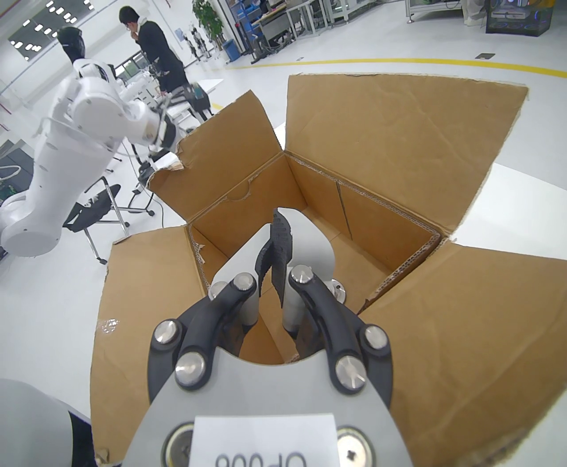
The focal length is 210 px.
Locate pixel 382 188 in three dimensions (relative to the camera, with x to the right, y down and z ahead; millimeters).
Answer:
(119, -42, 231)

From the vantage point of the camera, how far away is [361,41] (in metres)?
2.708

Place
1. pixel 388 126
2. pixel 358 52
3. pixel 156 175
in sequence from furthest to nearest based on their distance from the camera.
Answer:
1. pixel 358 52
2. pixel 156 175
3. pixel 388 126

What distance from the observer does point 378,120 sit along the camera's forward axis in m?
0.214

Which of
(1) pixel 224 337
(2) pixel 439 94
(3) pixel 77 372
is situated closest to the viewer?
(1) pixel 224 337

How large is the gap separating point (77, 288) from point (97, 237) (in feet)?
2.098

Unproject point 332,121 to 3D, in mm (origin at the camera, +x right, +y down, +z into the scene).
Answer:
(74, -136, 269)

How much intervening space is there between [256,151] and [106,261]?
2.248 meters

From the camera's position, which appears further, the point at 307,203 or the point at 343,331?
the point at 307,203

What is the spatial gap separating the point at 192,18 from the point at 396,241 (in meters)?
7.596

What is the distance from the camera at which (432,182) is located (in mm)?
183

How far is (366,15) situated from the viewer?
130.83 inches

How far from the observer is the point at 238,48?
5404 mm

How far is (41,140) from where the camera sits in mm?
318

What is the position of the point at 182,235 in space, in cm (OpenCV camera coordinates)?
(-15.7, 1.6, 36.3)

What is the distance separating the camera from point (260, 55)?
467.0cm

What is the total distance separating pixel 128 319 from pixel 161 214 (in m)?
2.140

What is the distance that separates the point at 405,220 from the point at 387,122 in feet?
0.334

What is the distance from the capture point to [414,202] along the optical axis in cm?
20.3

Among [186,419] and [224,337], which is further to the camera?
[224,337]

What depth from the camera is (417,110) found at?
17.9cm

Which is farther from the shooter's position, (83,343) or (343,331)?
(83,343)
